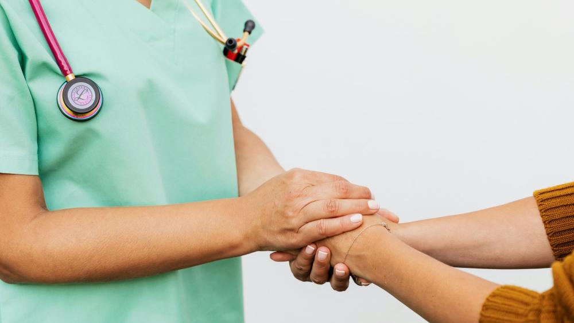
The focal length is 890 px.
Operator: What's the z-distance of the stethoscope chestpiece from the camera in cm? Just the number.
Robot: 88.4
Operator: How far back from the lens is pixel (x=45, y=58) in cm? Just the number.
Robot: 88.4
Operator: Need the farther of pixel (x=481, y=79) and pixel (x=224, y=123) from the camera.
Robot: pixel (x=481, y=79)
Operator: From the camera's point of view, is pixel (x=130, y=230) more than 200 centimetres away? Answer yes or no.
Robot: no
